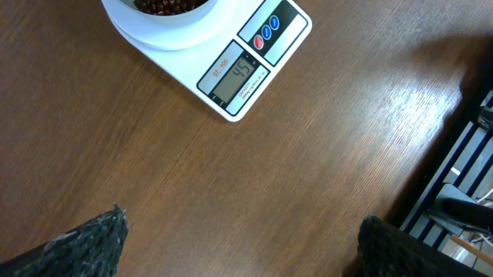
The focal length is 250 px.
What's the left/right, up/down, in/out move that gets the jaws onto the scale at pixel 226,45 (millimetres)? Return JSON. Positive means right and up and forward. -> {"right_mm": -22, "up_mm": 44, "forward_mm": 224}
